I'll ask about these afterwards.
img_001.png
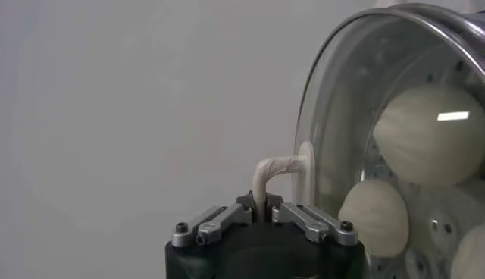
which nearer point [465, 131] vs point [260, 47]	Point [465, 131].
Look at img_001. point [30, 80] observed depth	42 centimeters.
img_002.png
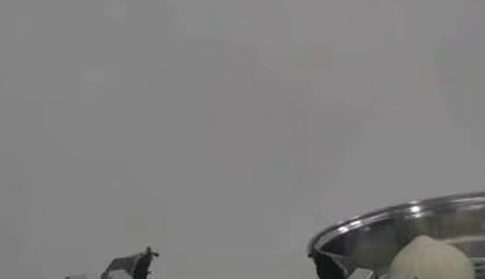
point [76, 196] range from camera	60 centimeters.
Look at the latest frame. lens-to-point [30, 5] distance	58 centimeters.
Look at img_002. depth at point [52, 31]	59 centimeters.
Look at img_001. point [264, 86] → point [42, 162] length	41 centimeters.
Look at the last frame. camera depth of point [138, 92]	60 centimeters.
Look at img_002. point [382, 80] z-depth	64 centimeters.
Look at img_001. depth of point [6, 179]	42 centimeters.
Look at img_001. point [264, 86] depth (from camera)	46 centimeters.
